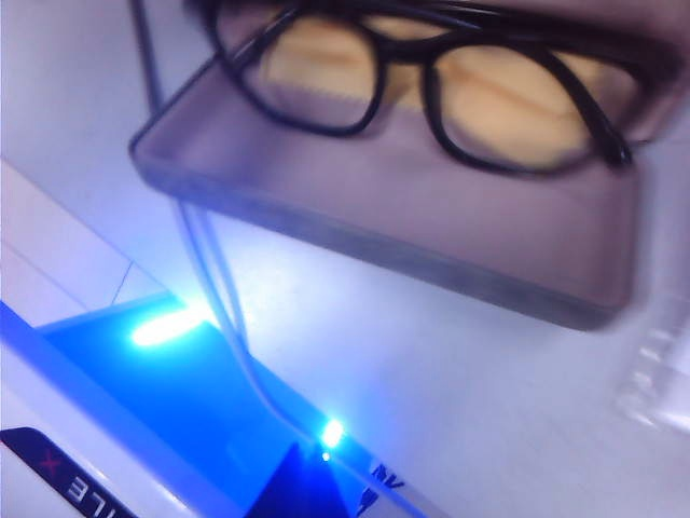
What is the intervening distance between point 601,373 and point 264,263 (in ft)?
0.485

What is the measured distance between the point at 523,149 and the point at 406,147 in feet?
0.143

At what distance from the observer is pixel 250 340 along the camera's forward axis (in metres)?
0.238

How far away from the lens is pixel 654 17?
0.162 metres

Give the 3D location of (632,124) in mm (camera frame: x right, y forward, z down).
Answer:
(98, 171, -46)

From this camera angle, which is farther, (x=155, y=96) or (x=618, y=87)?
(x=155, y=96)

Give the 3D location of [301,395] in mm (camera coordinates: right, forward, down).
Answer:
(-24, 236, 66)

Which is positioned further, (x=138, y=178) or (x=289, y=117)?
(x=138, y=178)

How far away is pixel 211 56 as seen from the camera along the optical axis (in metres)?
0.214

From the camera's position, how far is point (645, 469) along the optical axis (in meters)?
0.193

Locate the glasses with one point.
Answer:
(430, 81)

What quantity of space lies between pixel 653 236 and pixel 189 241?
7.71 inches

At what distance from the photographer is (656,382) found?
0.184m

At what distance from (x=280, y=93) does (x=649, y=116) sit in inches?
5.48

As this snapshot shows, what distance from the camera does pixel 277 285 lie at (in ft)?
0.745

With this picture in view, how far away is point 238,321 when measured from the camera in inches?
9.37

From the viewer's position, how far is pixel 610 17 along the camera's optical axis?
16.6 cm
